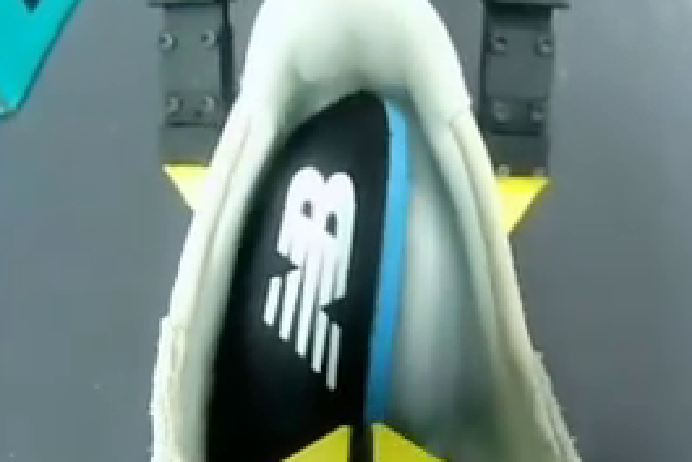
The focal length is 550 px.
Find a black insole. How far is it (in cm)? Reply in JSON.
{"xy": [291, 374], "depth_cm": 12.6}
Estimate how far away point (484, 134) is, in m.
0.155
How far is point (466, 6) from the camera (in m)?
0.273
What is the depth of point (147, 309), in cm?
19.9
